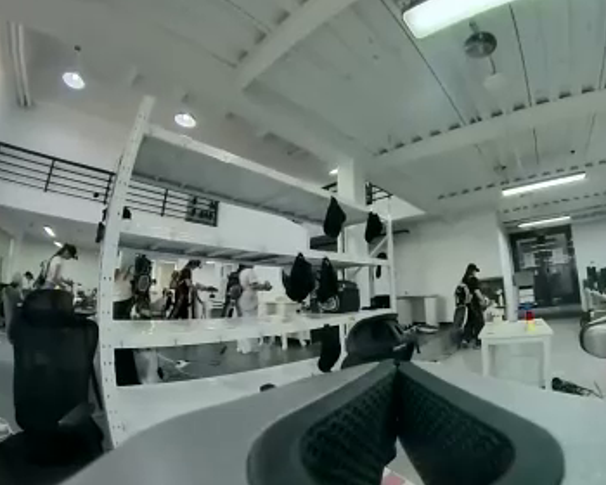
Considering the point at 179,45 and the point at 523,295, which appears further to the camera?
the point at 523,295

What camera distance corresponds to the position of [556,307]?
392.3 centimetres

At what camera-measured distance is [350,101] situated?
7.198ft

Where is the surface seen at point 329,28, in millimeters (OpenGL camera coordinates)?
(85, 1425, -1473)

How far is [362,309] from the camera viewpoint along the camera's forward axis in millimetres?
2180

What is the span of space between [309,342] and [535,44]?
480.1 cm

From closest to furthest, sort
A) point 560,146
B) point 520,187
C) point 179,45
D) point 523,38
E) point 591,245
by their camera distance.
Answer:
1. point 523,38
2. point 179,45
3. point 560,146
4. point 520,187
5. point 591,245

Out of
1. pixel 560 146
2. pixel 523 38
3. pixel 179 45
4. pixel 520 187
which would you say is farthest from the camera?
pixel 520 187

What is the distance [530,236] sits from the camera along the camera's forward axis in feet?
14.315

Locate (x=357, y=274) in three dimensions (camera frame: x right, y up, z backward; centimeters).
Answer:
(51.4, -31.4, -248.3)

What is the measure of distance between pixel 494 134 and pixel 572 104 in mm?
836

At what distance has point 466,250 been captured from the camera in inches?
169.73

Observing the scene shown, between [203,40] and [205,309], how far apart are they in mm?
5063

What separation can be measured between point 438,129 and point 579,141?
6.310ft

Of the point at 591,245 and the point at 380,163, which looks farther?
the point at 591,245

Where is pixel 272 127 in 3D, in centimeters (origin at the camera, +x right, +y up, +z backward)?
(-30.4, 101.6, -229.4)

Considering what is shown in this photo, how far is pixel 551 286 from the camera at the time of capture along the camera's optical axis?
4013mm

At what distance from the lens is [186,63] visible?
1.684 metres

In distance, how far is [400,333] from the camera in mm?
1010

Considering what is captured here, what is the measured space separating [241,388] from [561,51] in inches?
124.73

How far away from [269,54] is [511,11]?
63.61 inches

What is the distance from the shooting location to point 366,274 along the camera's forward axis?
257.9cm

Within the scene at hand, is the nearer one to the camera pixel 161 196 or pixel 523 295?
pixel 523 295
